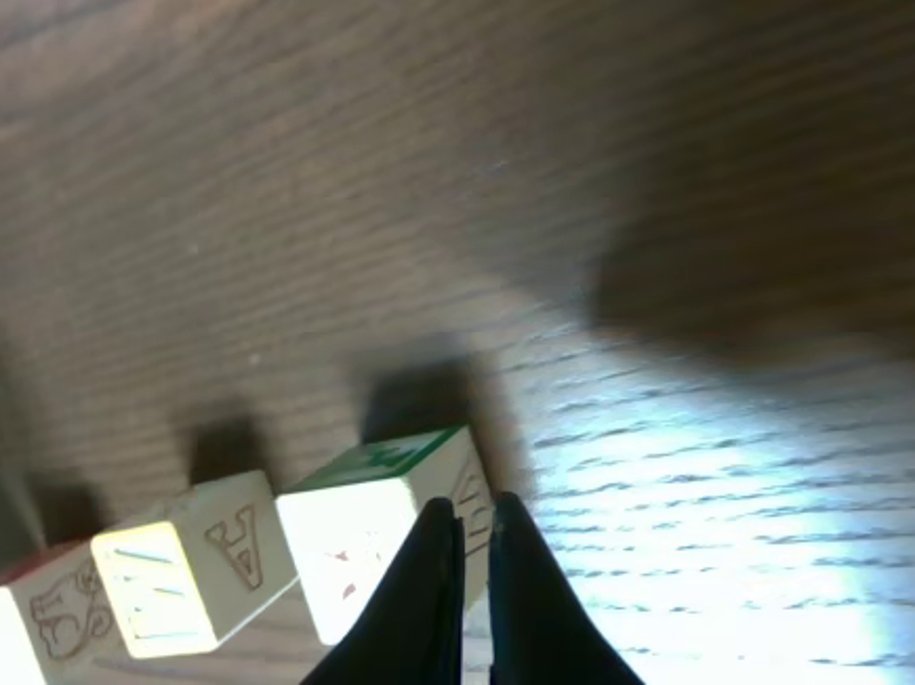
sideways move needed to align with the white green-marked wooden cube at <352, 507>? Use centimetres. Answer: Left: 1.9 centimetres.
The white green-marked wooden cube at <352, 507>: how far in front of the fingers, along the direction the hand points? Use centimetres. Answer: 2.4 centimetres.
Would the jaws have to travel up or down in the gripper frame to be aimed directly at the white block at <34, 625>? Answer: Down.
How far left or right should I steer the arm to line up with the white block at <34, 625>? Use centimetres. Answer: Left: 11.1 centimetres.
